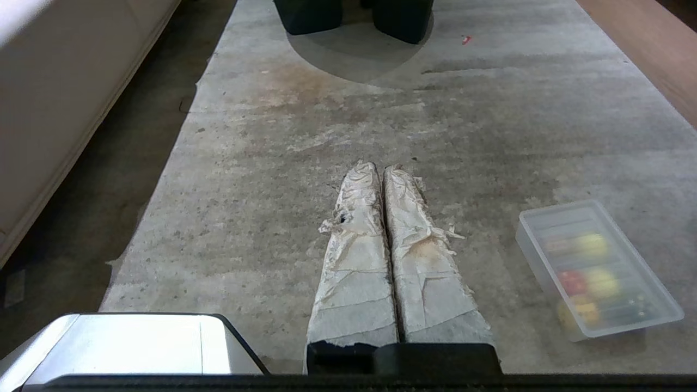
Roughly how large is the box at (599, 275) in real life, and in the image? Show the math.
True span ≈ 28.6 cm
Edges: (562, 204), (628, 330)
Apparent span = √((628 - 562)² + (330 - 204)²) = 142 px
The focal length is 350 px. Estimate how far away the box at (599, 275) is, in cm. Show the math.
Distance from the camera = focal length · true span / apparent span = 350 · 28.6 / 142 = 70.5 cm
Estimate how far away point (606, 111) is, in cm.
101.9
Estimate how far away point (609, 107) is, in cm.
103.1
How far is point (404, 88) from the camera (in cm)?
116.8
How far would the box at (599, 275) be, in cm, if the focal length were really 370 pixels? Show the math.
Distance from the camera = focal length · true span / apparent span = 370 · 28.6 / 142 = 74.5 cm
